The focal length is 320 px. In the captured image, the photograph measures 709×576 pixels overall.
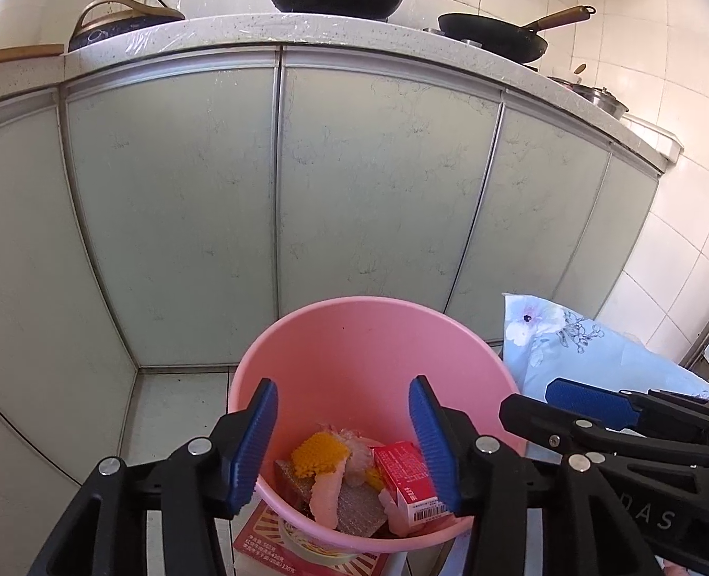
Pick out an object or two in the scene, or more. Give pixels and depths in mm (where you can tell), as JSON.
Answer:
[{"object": "yellow ridged scrap", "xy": [320, 454], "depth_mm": 308}, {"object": "round pink plastic bucket", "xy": [348, 347], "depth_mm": 322}, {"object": "flat red printed packet", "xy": [317, 555], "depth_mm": 276}, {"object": "pale glass cabinet doors", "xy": [380, 185]}, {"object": "speckled stone desk", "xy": [244, 33]}]

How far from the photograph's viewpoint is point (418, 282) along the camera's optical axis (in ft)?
2.276

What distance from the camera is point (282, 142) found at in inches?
18.08

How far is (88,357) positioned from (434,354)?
1.943 ft

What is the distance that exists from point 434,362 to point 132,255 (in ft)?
1.783

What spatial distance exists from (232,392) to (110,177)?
46.2cm

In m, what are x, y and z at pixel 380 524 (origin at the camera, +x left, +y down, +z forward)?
(-0.026, 0.225, 0.248)

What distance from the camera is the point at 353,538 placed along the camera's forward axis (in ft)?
0.434

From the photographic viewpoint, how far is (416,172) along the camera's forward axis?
0.538 m

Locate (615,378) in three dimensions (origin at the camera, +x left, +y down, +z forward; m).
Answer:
(-0.291, 0.095, 0.259)

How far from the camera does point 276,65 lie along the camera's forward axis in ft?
1.251

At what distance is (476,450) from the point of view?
0.073 m

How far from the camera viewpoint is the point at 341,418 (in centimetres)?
36.3

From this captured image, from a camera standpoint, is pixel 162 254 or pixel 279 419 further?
pixel 162 254

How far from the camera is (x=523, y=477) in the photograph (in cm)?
6.1

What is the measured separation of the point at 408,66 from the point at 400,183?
0.688 ft

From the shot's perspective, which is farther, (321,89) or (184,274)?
(184,274)

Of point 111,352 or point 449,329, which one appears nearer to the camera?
point 449,329
